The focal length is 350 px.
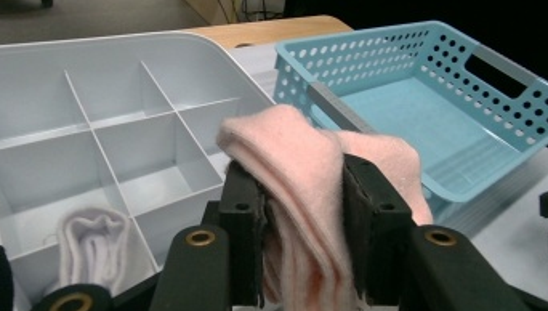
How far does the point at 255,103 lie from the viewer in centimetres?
28.4

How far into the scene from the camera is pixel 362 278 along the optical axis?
0.255 feet

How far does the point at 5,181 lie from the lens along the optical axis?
218mm

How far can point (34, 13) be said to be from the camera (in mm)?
1520

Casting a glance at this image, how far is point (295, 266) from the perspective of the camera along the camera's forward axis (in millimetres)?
87

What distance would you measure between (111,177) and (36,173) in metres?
0.057

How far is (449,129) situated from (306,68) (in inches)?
8.18

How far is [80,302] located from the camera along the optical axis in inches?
2.19

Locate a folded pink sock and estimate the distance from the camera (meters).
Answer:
(308, 170), 0.085 meters

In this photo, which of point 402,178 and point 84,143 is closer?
point 402,178

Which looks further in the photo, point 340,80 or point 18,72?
point 340,80

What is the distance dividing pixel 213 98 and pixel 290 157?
0.850ft

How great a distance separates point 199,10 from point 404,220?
6.549 ft

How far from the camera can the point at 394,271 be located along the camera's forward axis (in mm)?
75

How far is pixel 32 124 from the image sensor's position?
0.280 metres

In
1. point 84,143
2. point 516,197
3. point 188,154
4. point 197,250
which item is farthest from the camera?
point 516,197

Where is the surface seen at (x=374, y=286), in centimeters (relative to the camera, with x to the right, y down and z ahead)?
(2.2, 2.9, 7.6)

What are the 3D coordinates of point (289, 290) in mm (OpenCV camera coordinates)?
(4, 35, 88)
